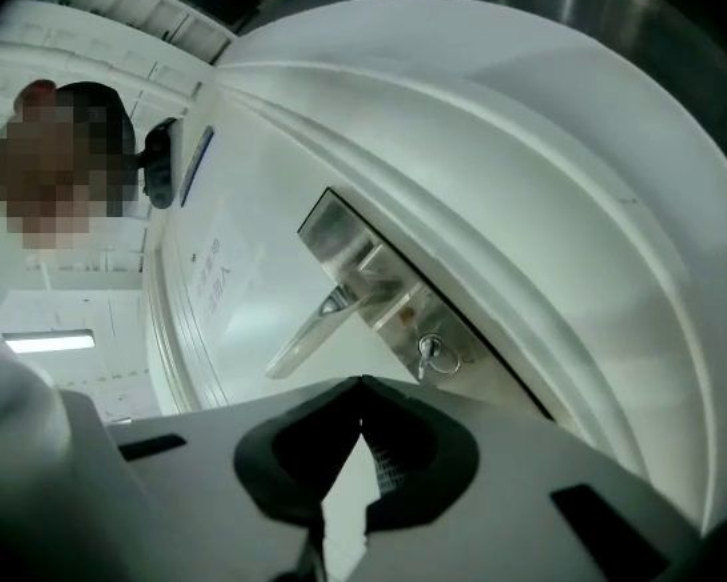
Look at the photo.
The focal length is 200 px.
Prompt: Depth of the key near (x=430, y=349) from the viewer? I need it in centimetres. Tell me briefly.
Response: It's about 16.1 cm away.

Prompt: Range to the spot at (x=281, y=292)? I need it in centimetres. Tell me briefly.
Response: About 26.6 cm.

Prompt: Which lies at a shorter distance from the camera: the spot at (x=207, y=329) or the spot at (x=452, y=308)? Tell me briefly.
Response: The spot at (x=452, y=308).

